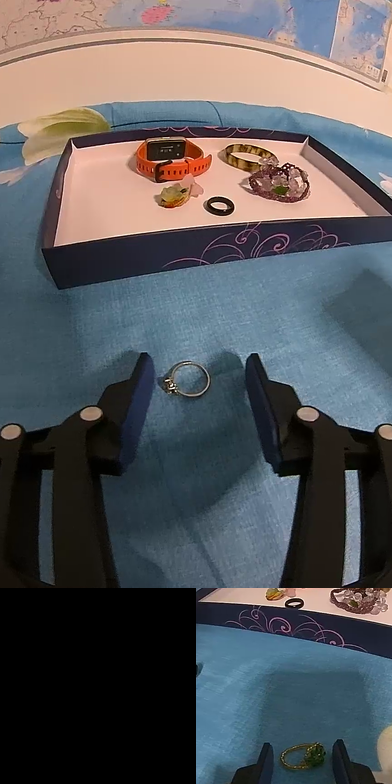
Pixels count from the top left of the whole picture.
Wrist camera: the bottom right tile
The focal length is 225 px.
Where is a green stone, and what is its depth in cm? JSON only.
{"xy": [318, 755], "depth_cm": 12.1}
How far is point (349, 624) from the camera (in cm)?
16.8
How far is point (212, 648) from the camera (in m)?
0.210
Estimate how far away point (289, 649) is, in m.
0.195
